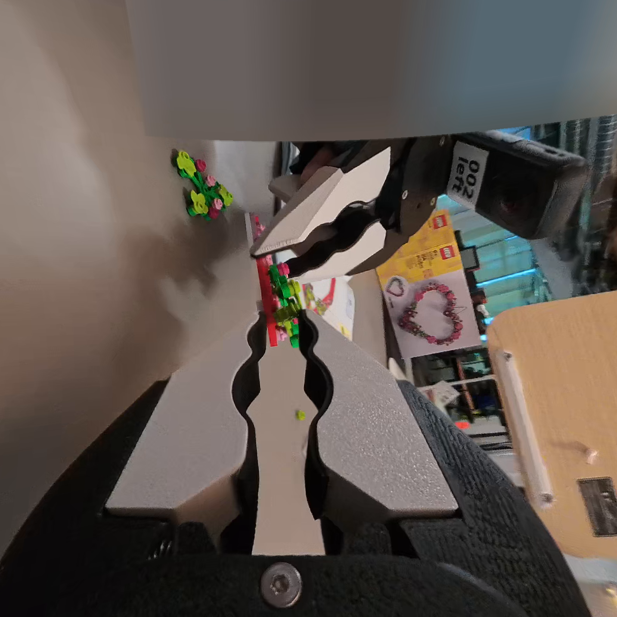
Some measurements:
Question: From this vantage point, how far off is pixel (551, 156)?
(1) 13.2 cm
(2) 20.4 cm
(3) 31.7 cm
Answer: (2)

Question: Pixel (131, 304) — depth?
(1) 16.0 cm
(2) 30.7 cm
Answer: (1)

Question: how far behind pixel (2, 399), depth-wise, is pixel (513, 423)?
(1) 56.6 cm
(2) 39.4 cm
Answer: (2)

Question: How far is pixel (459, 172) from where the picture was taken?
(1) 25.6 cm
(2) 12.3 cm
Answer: (1)

